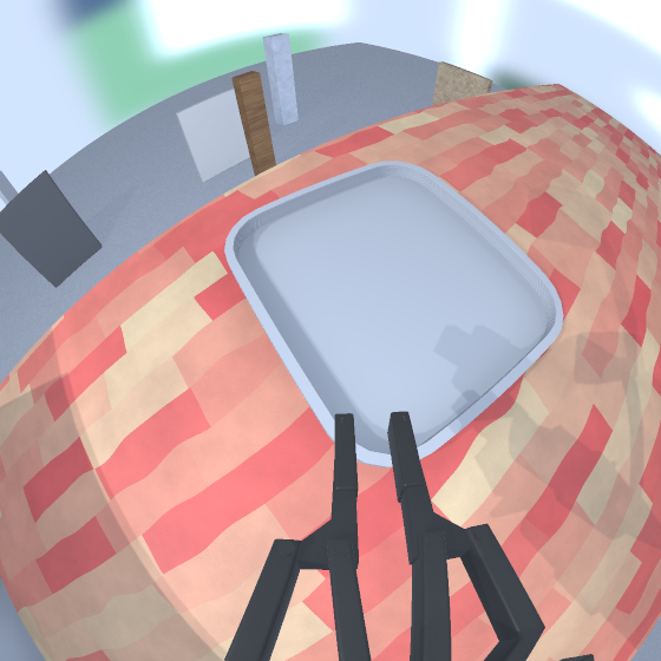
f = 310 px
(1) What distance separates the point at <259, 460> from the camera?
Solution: Looks like 0.188 metres.
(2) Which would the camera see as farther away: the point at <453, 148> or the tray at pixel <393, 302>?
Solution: That would be the point at <453, 148>.
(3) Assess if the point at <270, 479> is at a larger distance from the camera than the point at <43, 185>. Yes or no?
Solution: no
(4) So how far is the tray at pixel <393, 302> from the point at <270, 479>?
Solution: Around 0.157 metres.
